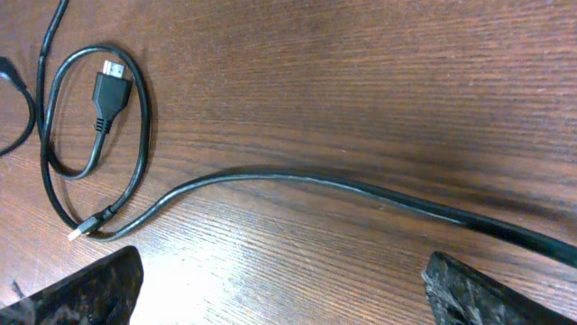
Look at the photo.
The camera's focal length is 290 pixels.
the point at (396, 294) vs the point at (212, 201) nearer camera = the point at (396, 294)
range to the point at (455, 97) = 10.9 centimetres
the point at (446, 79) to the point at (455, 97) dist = 0.8 centimetres
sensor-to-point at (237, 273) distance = 15.8 centimetres
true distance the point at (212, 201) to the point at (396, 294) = 10.7 centimetres
